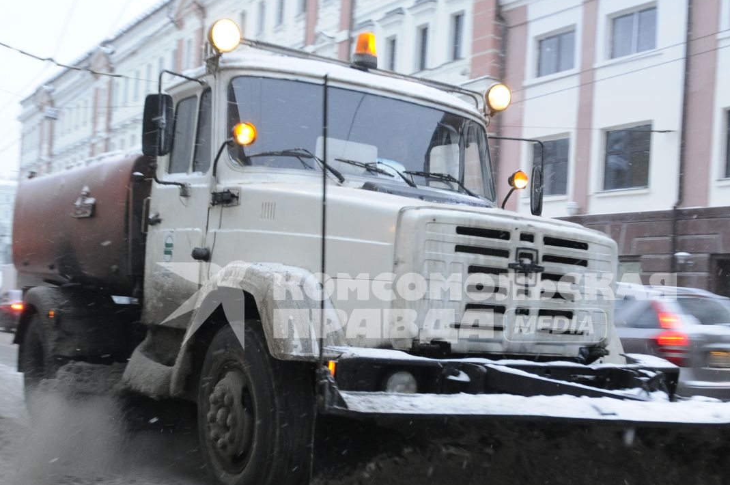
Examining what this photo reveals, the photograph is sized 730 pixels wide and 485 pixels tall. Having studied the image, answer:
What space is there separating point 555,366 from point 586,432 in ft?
3.69

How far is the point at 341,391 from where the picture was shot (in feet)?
11.9

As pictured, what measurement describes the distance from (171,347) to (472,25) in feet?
70.2

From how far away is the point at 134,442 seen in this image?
667 centimetres

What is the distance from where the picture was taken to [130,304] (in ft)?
23.9

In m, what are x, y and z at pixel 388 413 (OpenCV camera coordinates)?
(0.08, 0.62, 3.42)

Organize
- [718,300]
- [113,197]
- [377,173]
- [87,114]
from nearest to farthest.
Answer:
1. [377,173]
2. [113,197]
3. [718,300]
4. [87,114]

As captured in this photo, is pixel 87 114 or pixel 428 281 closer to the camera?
pixel 428 281

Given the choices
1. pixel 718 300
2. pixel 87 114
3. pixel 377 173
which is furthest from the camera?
pixel 87 114

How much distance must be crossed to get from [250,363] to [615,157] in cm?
1870

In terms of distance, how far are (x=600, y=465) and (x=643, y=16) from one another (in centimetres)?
1959

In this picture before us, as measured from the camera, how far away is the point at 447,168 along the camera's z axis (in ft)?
20.2

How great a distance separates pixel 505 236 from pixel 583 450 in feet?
4.44

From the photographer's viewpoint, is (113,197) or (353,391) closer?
(353,391)

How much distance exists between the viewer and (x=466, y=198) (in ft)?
18.9

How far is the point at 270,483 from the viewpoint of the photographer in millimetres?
4621

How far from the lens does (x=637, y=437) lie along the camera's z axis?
3.70 m

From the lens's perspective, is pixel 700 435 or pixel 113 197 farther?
pixel 113 197

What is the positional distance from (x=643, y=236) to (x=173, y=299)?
16.7 meters

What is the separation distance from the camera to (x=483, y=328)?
184 inches

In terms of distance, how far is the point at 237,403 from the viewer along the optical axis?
4922 mm

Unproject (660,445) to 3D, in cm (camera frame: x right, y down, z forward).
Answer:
(122, 83, 381)

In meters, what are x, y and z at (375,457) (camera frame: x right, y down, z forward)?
(0.04, 0.84, 3.66)
